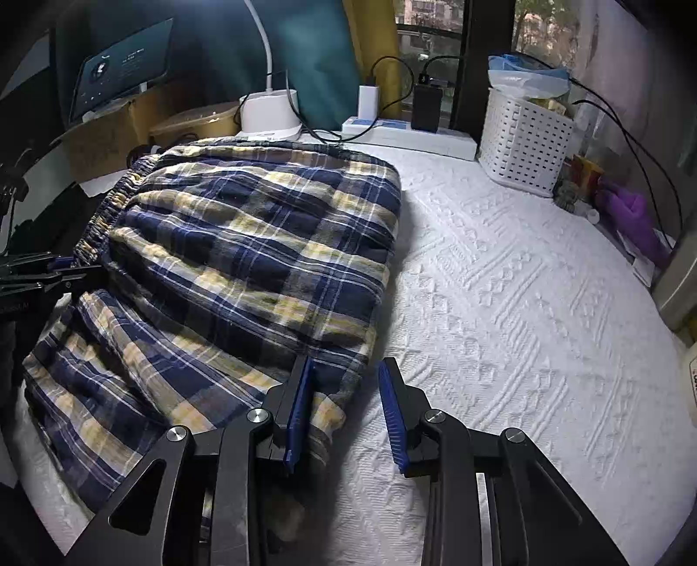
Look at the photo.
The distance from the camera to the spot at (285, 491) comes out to 76 millimetres.
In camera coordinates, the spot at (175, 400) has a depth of 89 millimetres.
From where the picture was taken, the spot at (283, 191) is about 156 millimetres away.
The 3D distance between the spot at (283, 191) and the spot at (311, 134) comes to 265 millimetres.
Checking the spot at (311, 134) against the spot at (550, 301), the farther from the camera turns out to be the spot at (311, 134).
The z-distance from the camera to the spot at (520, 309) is 148 millimetres.
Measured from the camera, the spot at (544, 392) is 112 millimetres away.
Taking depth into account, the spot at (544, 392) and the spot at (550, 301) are 73 millimetres apart.
